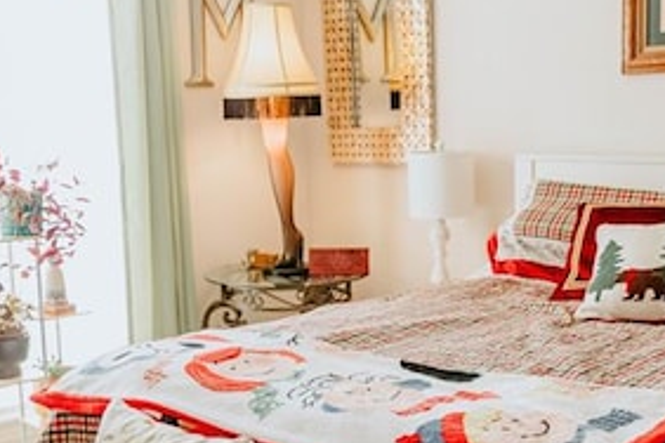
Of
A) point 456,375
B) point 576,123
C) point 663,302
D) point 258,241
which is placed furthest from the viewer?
point 258,241

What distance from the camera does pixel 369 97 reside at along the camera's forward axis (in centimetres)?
440

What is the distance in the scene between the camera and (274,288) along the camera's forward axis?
12.6 feet

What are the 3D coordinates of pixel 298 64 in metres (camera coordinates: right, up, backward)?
(-0.12, 0.58, -4.01)

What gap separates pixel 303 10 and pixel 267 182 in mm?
753

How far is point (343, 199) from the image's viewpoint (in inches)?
181

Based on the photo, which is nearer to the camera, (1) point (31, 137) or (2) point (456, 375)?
(2) point (456, 375)

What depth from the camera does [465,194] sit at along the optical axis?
12.8ft

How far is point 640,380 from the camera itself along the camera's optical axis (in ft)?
7.10

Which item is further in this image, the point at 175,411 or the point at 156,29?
the point at 156,29

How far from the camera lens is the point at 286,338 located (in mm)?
2564

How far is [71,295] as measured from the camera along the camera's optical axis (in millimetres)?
3998

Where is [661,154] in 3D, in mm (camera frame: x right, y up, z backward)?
(1116, 227, -3559)

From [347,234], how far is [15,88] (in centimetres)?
151

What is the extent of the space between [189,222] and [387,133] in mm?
892

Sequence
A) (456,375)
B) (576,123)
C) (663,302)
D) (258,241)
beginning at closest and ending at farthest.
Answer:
(456,375) → (663,302) → (576,123) → (258,241)

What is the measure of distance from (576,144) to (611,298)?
44.1 inches

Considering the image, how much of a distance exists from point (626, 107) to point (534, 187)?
418mm

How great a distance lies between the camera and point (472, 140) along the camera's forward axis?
412cm

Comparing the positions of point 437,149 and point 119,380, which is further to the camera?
point 437,149

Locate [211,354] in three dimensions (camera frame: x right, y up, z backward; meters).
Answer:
(-0.28, -0.30, -2.39)

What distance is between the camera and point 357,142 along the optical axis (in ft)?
14.7

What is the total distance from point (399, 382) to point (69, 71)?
7.60 feet
